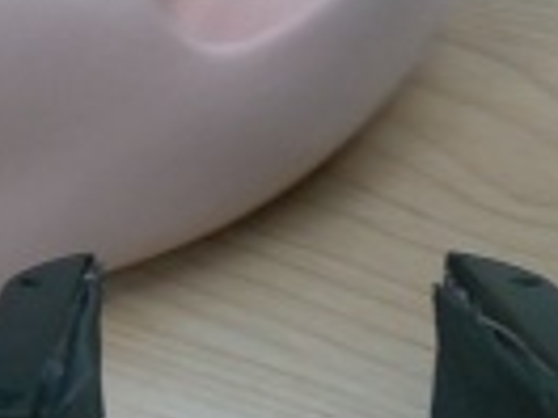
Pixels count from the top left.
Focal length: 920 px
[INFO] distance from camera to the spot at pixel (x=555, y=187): 17.2 cm.
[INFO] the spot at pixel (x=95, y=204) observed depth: 15.6 cm.
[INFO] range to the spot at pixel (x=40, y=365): 7.8 cm.
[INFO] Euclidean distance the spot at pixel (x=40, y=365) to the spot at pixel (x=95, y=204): 8.0 cm.
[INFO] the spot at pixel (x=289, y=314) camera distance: 16.1 cm.
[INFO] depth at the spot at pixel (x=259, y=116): 15.7 cm.
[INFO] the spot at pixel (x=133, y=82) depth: 14.7 cm.
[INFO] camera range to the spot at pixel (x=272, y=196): 17.8 cm.
